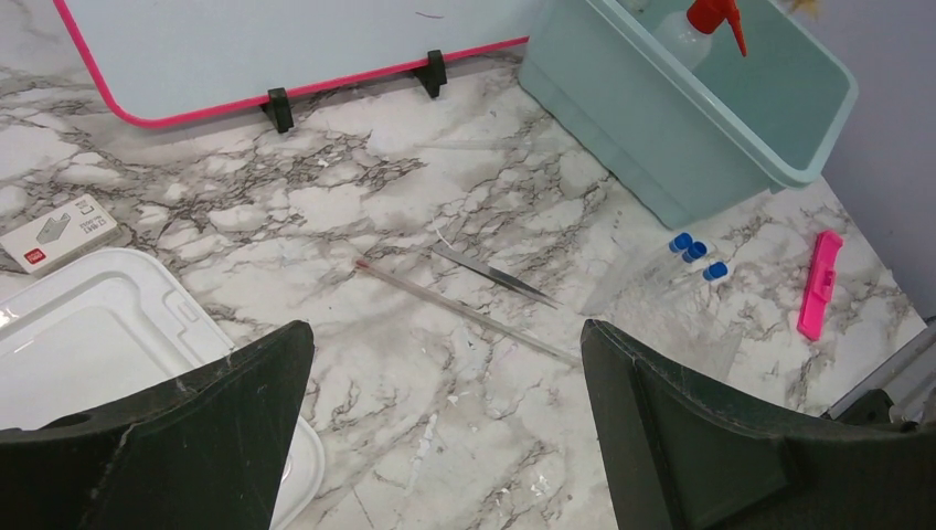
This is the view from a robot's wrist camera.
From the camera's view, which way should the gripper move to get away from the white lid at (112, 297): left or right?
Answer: Right
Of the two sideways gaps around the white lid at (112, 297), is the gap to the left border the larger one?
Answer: No
